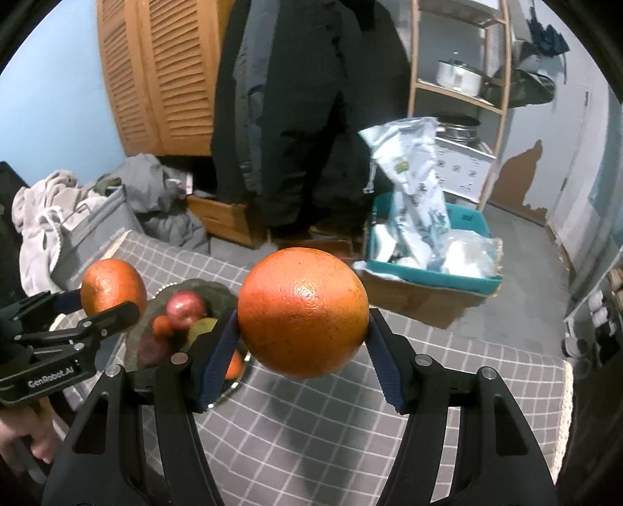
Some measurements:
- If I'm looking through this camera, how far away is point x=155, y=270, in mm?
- approx. 478 mm
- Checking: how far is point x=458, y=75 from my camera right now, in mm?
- approx. 425 mm
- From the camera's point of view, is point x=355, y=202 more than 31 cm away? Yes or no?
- yes
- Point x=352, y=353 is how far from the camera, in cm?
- approx. 9.8 cm
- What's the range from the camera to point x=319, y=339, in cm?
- approx. 8.9 cm
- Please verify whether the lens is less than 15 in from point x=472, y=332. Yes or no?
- no
